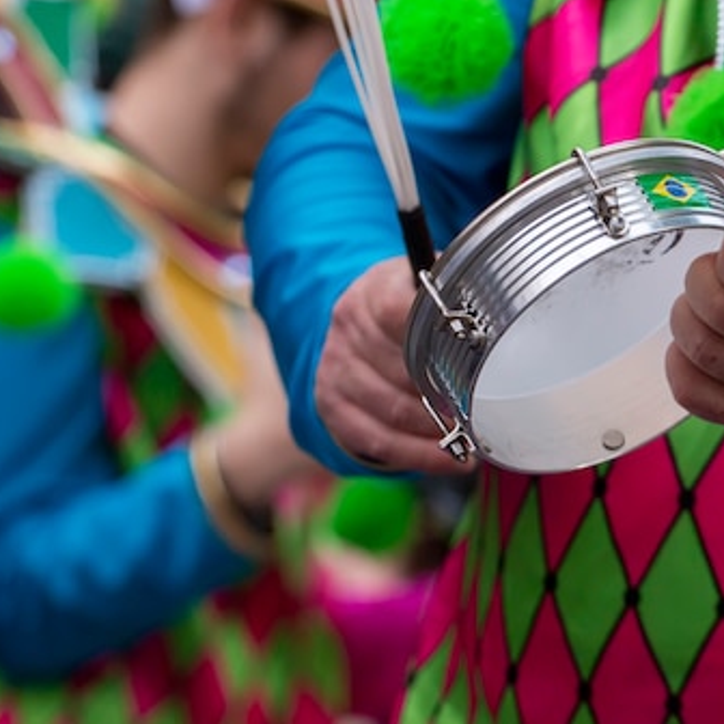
Q1. Please tell me the depth of the drum at pixel (574, 302) as seen from the camera. Answer in meters. Return JSON.
A1. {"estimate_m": 1.37}

Q2. Give the depth of the spot at pixel (619, 516) relative to the camera. Answer in meters. Return JSON.
A2. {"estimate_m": 1.48}

Q3. Figure out the depth difference between the spot at pixel (313, 149) and the closer spot at pixel (699, 324)
Answer in meters. Return JSON.
A3. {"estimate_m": 0.32}

Q4. Report the point-to-point distance between the spot at pixel (699, 324) and the drum at pixel (574, 302). Answer in meters. Return JSON.
A4. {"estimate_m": 0.11}

